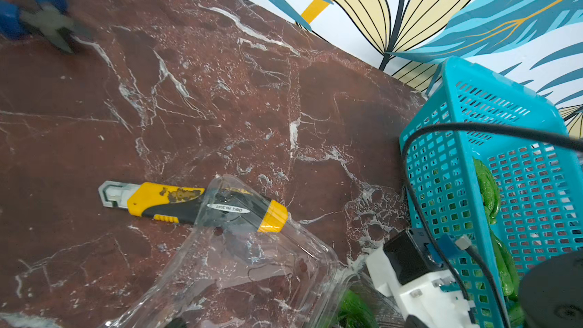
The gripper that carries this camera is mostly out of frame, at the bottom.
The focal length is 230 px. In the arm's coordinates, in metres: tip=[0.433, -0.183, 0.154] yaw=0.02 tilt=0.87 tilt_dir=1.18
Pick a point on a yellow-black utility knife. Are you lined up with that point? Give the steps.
Yellow-black utility knife: at (160, 202)
Where the gripper would land, going straight down: (230, 298)
Gap right in the image ≈ -0.067 m
Gap up in the image ≈ 0.073 m
Image right, in the arm's axes = (cos(yaw), sin(yaw)) = (cos(0.02), sin(0.02)) = (1.000, 0.020)
Image up, in the arm's axes = (-sin(yaw), cos(yaw)) = (-0.020, 1.000)
Move = gap right * image right + gap up * image up = -0.067 * (1.000, 0.020) + 0.073 * (-0.020, 1.000) = (-0.068, 0.072) m
New position = tip + move = (0.433, -0.183) + (-0.068, 0.072) = (0.365, -0.111) m
Length of the move = sqrt((-0.068)^2 + 0.072^2) = 0.099 m
Lined up (within 0.02 m)? 0.099 >= 0.02, so no
